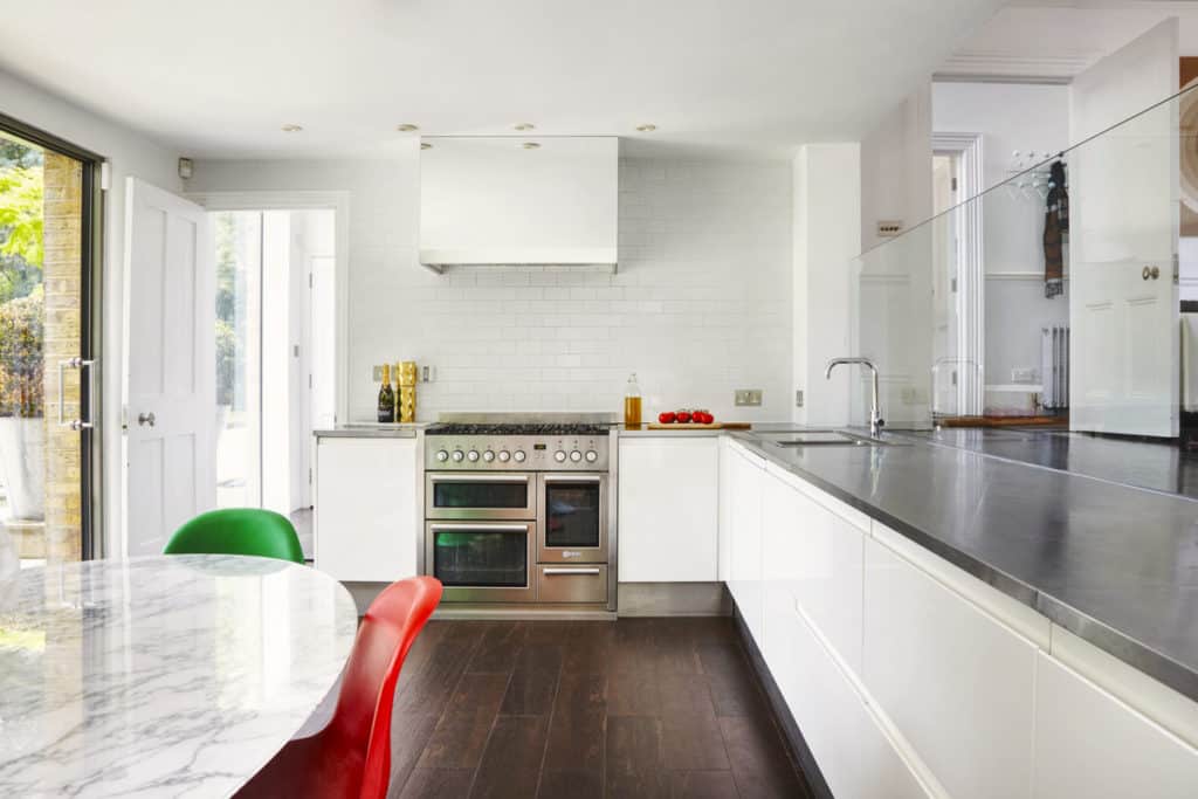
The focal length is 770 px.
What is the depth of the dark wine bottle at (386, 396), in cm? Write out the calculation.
Opposite edges: (386, 363), (386, 423)
Real span ≈ 34.7 cm
Span in the image = 423 − 363 = 60 px
Distance = focal length × real span / span in the image = 770 × 34.7 / 60 = 445.3 cm
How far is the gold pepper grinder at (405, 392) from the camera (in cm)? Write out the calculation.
Opposite edges: (407, 360), (406, 423)
Real span ≈ 36.4 cm
Span in the image = √((407 − 406)² + (423 − 360)²) = 63 px
Distance = focal length × real span / span in the image = 770 × 36.4 / 63 = 444.9 cm
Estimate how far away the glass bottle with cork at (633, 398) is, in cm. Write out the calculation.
Opposite edges: (633, 373), (632, 430)
Real span ≈ 31.7 cm
Span in the image = √((633 − 632)² + (430 − 373)²) = 57 px
Distance = focal length × real span / span in the image = 770 × 31.7 / 57 = 428.2 cm
